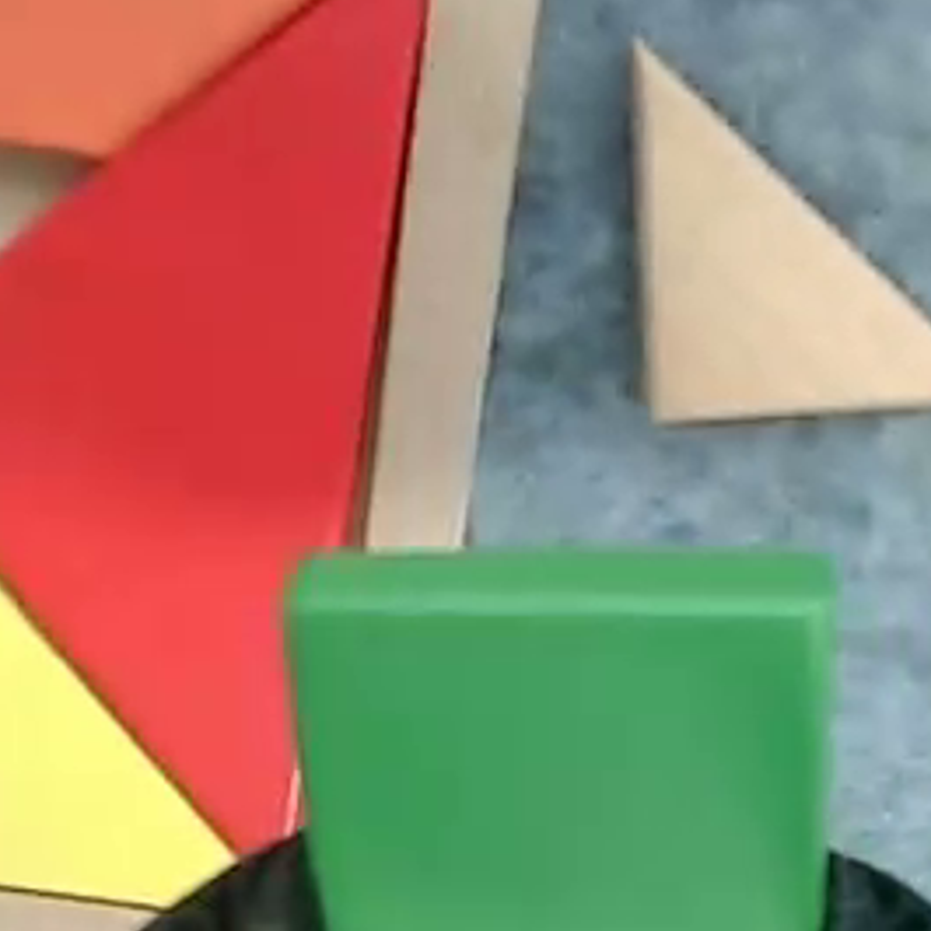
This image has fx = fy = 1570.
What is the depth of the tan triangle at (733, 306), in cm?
14.3
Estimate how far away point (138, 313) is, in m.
0.146
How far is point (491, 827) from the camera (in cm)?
10.8
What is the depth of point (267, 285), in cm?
14.5
